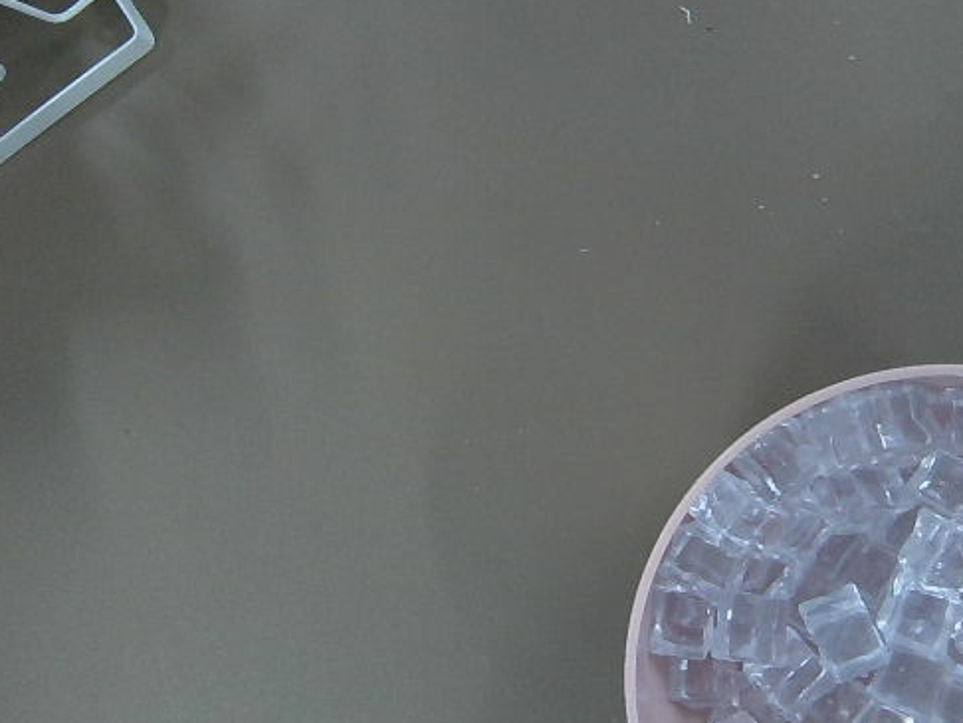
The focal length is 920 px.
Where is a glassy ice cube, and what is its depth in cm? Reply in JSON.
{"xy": [845, 634], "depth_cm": 32.1}
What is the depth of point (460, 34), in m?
0.385
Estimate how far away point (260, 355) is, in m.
0.394
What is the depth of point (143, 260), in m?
0.397
